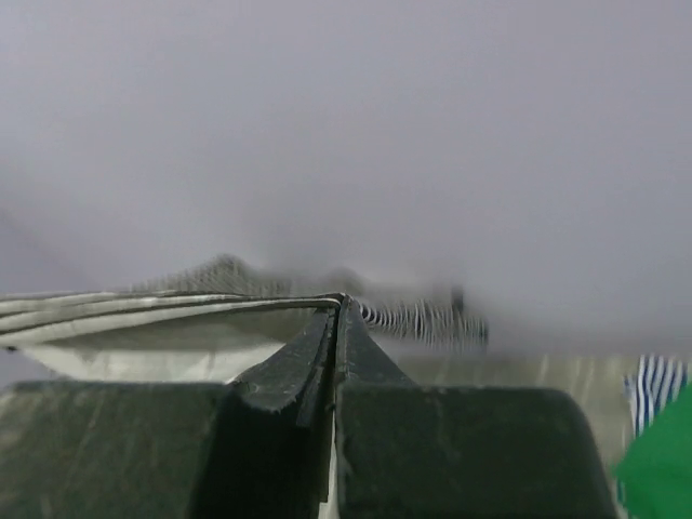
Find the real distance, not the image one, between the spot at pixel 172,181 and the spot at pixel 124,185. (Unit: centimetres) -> 8.6 centimetres
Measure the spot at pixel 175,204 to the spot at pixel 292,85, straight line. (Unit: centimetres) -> 27.7 centimetres
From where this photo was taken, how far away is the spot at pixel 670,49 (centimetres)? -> 32.4 centimetres
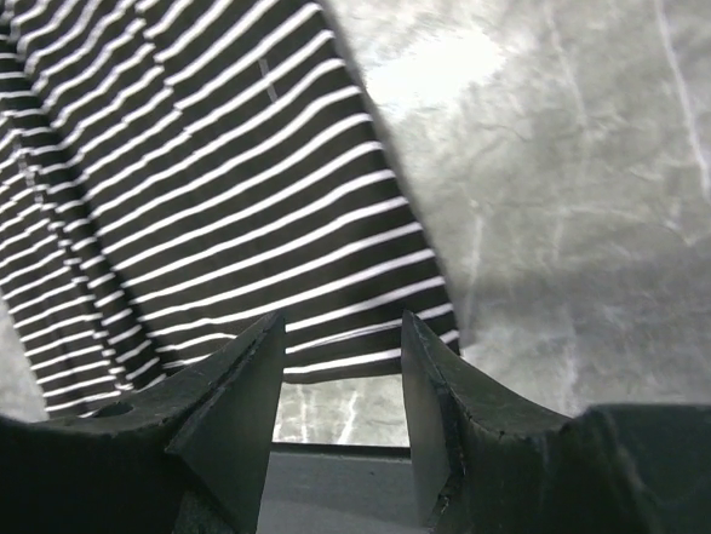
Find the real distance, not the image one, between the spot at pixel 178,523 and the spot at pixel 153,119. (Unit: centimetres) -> 18.6 centimetres
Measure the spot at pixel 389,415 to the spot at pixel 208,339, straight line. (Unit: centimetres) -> 9.3 centimetres
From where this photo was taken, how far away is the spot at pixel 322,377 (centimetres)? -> 20.1 centimetres
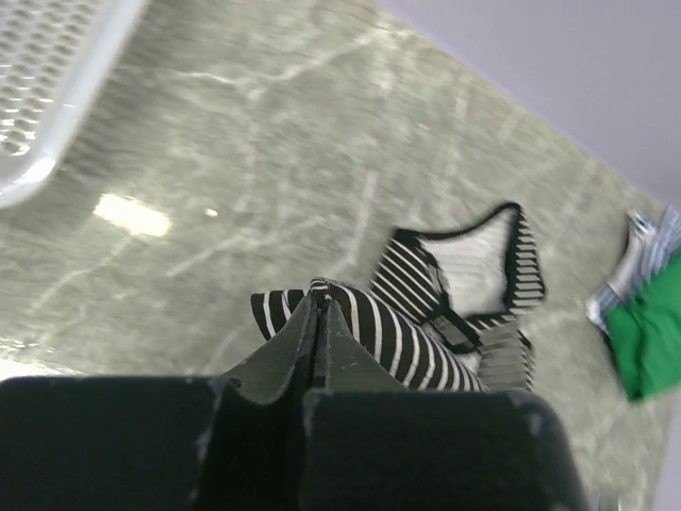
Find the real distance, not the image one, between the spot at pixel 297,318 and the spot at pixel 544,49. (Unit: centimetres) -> 45.0 centimetres
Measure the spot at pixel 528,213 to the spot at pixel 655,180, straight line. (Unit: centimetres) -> 22.7 centimetres
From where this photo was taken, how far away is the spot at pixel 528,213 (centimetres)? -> 53.1 centimetres
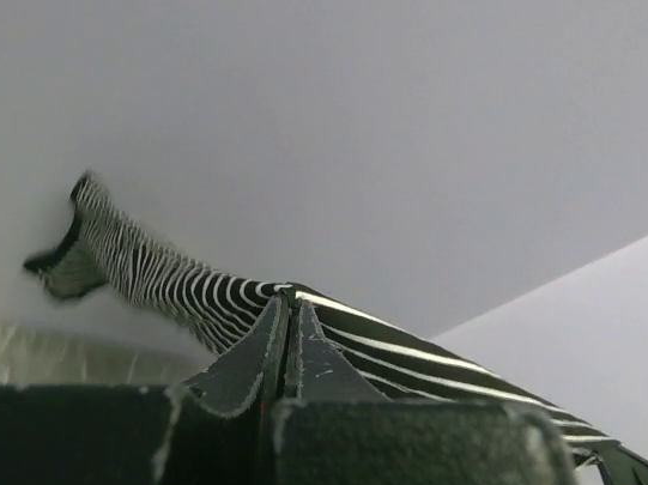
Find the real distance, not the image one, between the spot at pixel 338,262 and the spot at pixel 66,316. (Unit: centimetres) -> 36.9 centimetres
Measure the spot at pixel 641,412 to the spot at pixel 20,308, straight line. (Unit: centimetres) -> 90.7 centimetres
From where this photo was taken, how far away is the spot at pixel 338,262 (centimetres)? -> 65.7 centimetres
